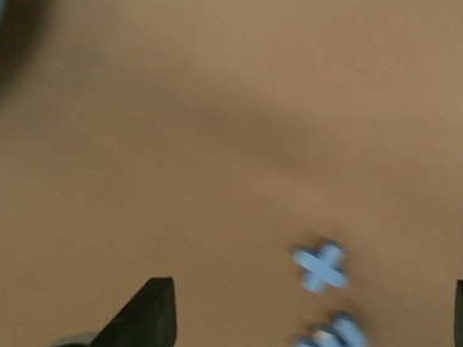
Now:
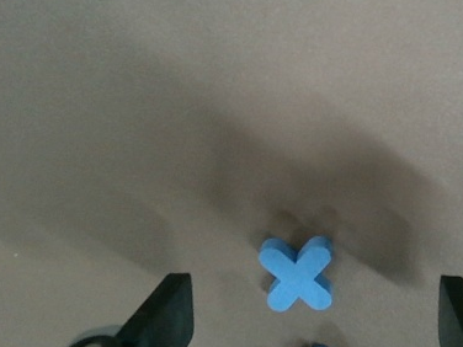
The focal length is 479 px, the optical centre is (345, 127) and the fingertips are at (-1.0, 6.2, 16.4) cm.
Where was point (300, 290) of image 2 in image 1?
[324, 277]
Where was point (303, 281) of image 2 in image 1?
[325, 270]
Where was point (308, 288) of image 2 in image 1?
[330, 274]
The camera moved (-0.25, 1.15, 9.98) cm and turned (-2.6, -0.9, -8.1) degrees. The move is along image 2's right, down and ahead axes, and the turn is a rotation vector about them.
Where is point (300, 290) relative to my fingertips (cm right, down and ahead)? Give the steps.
Match in image 1: (324, 277)
Lens distortion: small
Without the rotation = (324, 277) rotated by (2.6, 0.9, 8.1) degrees = (313, 250)
Shift in y = 250 - 290 = -40 px
Pixels from centre = 250 - 127 = 123 px
Depth = (focal length * move down - pixels from centre * move ahead) / shift = (479 * 1.15 - 123 * 9.98) / (-40) = (550.85 - 1227.54) / (-40) = -676.69 / (-40) = 16.9 cm
Right of the camera = (x - centre x) * depth / focal length = (300 - 345) * 16.9 / 479 = -1.6 cm
Down from the camera = (y - centre y) * depth / focal length = (290 - 127) * 16.9 / 479 = 5.8 cm
From the fingertips = (right, down, depth) - fingertips = (-1.6, 5.8, 16.9) - (-1.0, 6.2, 16.4) = (-0.6, -0.4, 0.5) cm
Between the fingers? maybe
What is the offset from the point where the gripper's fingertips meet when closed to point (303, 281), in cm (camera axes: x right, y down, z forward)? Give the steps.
Match in image 1: (325, 270)
Lens distortion: small
Without the rotation = (325, 270) rotated by (2.6, 0.9, 8.1) degrees = (315, 243)
Shift in y = 243 - 281 = -38 px
Pixels from centre = 243 - 127 = 116 px
Depth = (focal length * move down - pixels from centre * move ahead) / shift = (479 * 1.15 - 116 * 9.98) / (-38) = (550.85 - 1157.68) / (-38) = -606.83 / (-38) = 16.0 cm
Right of the camera = (x - centre x) * depth / focal length = (303 - 345) * 16.0 / 479 = -1.4 cm
Down from the camera = (y - centre y) * depth / focal length = (281 - 127) * 16.0 / 479 = 5.1 cm
From the fingertips = (right, down, depth) - fingertips = (-1.4, 5.1, 16.0) - (-1.0, 6.2, 16.4) = (-0.4, -1.1, -0.4) cm
Between the fingers? maybe
